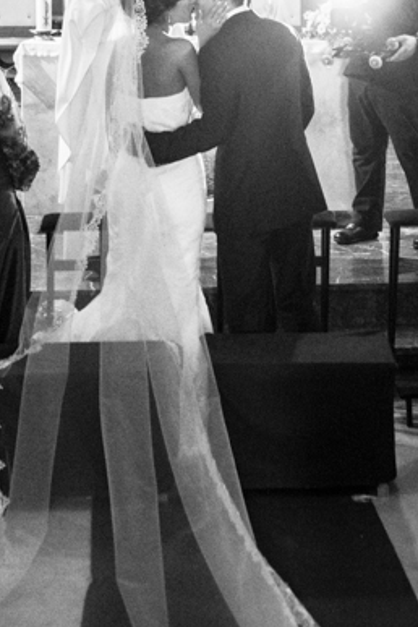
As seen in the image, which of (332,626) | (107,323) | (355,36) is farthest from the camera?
(355,36)

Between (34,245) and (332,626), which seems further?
(34,245)

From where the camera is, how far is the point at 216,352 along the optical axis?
4.80 m

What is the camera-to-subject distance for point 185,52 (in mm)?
4859

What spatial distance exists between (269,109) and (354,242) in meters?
2.24

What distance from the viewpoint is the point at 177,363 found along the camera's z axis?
4448mm

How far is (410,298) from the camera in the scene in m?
6.47

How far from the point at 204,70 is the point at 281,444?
127cm

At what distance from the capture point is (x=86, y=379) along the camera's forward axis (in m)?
4.62

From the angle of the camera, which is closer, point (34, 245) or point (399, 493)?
point (399, 493)

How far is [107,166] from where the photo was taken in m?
4.60

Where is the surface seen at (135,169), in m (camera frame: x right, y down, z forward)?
(-0.23, -0.45, 4.58)

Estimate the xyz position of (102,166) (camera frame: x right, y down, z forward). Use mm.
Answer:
(-332, -460, 4613)

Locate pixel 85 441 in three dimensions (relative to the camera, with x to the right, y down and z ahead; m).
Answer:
(-0.39, 0.40, 4.67)

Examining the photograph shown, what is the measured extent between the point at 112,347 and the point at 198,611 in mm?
857

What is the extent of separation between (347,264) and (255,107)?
1.98 metres

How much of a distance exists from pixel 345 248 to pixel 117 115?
2853 mm

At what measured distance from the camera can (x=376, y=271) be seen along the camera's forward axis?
671 centimetres

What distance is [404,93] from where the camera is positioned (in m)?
6.67

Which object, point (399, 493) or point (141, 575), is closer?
point (141, 575)

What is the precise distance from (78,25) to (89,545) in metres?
3.29

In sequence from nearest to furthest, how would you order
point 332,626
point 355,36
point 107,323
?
point 332,626, point 107,323, point 355,36

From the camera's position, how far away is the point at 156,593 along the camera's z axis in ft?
12.8
